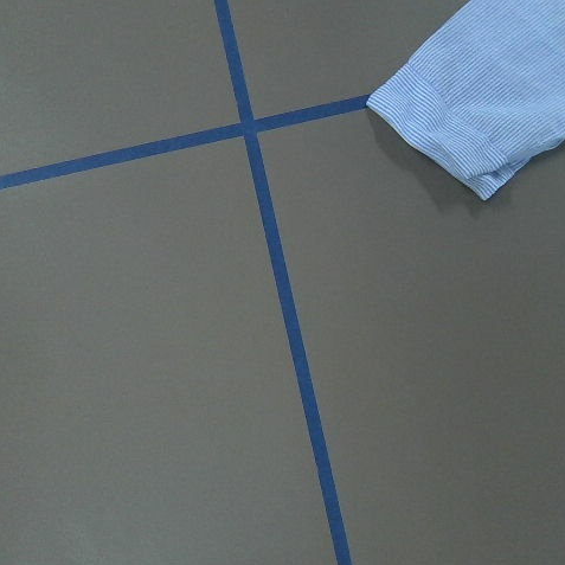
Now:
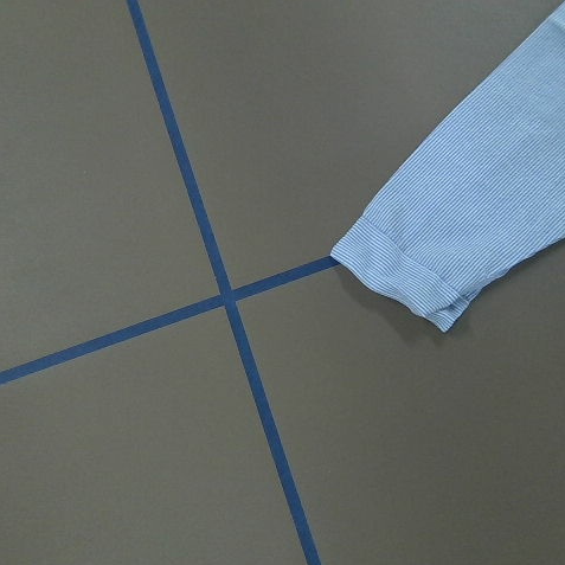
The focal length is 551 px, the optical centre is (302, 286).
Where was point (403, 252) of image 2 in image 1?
[449, 108]
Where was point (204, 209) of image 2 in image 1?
[233, 27]
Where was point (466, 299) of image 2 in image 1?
[511, 168]
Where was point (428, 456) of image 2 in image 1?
[445, 326]
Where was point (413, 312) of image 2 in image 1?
[453, 173]
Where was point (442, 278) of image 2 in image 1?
[490, 140]
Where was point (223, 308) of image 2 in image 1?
[242, 138]
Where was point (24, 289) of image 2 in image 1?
[17, 91]
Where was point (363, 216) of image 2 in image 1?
[408, 63]
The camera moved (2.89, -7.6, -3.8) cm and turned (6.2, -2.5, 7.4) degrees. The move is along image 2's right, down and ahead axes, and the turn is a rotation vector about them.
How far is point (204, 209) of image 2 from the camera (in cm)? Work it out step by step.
Match in image 1: (233, 27)
Lens distortion: small
With the camera's turn undone = (233, 27) rotated by (-6.2, 2.5, -7.4) degrees = (232, 106)
Parallax in y = 106 − 209 = -103 px
Pixels from centre = 106 − 286 = -180 px
Depth = (focal length × move down − pixels from centre × move ahead) ÷ parallax = (551 × (-7.6) − (-180) × (-3.8)) ÷ (-103) = (-4187.6 − 684) ÷ (-103) = -4871.6 ÷ (-103) = 47.3 cm
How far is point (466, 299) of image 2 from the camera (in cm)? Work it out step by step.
Match in image 1: (511, 168)
Lens distortion: small
With the camera's turn undone = (511, 168) rotated by (-6.2, 2.5, -7.4) degrees = (521, 200)
Parallax in y = 200 − 299 = -99 px
Pixels from centre = 200 − 286 = -86 px
Depth = (focal length × move down − pixels from centre × move ahead) ÷ parallax = (551 × (-7.6) − (-86) × (-3.8)) ÷ (-99) = (-4187.6 − 326.8) ÷ (-99) = -4514.4 ÷ (-99) = 45.6 cm
